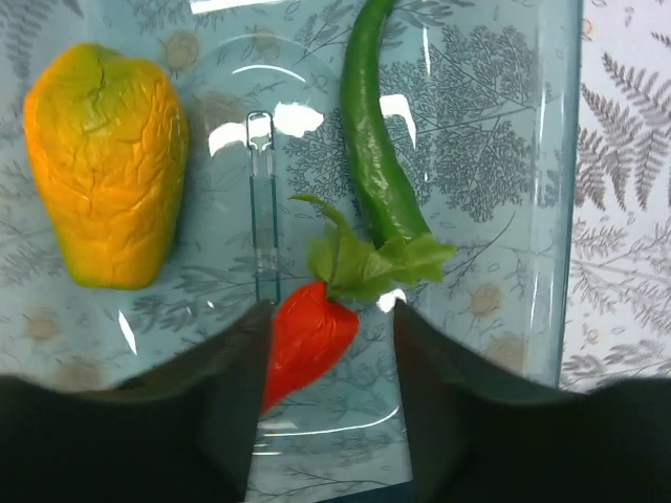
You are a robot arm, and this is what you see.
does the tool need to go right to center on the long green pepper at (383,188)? Yes
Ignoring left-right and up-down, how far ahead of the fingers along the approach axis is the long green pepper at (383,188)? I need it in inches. 3.0 inches
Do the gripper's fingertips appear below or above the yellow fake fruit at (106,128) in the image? Below
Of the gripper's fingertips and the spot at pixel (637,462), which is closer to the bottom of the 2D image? The spot at pixel (637,462)
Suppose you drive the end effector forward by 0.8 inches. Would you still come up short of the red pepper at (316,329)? No
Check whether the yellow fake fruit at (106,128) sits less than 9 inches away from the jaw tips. Yes
